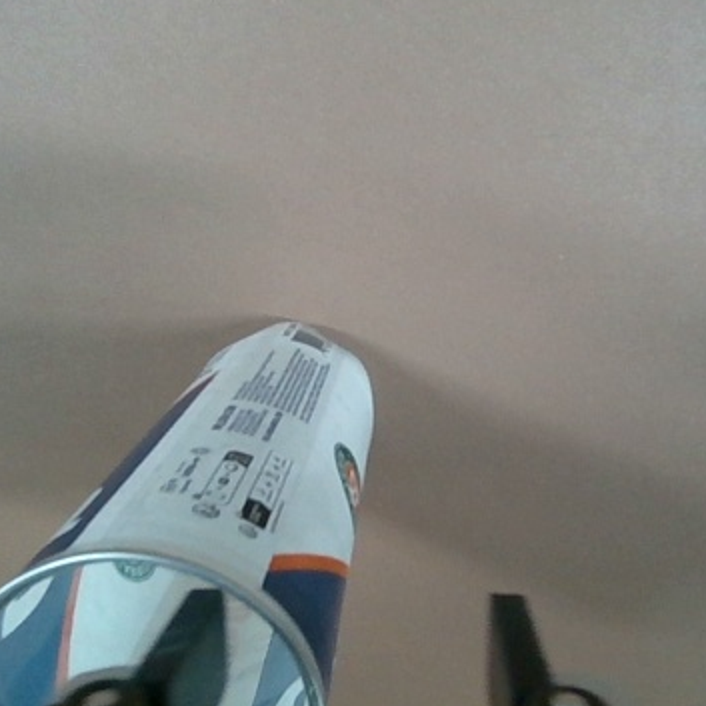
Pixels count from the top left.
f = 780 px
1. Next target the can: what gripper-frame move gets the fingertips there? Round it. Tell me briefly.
Head 3 centimeters left, 3 centimeters up and 0 centimeters forward.
